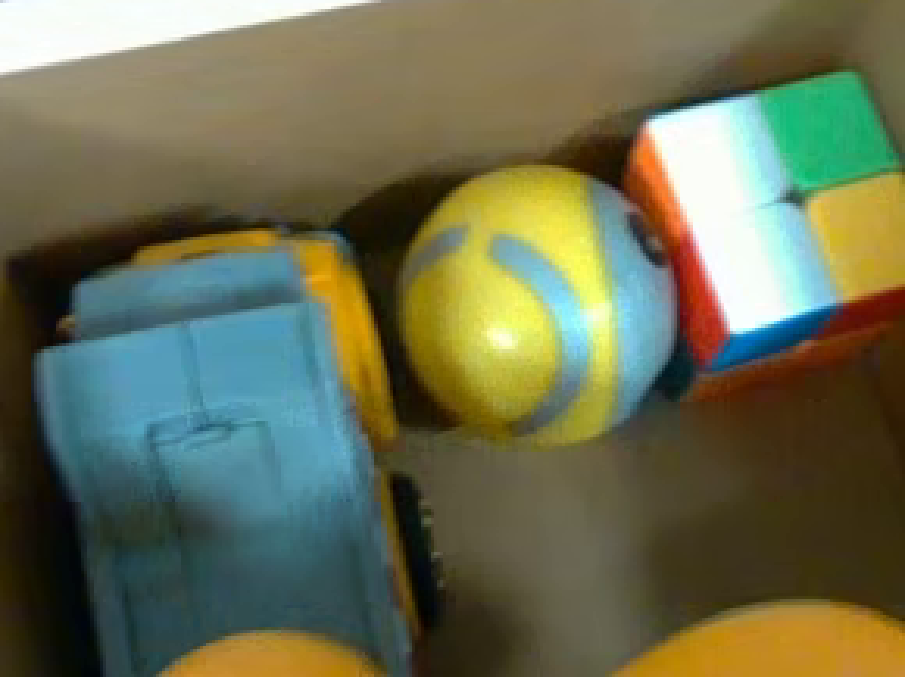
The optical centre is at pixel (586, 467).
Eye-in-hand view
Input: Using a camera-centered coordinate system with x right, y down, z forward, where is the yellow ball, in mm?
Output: (-9, -36, 189)
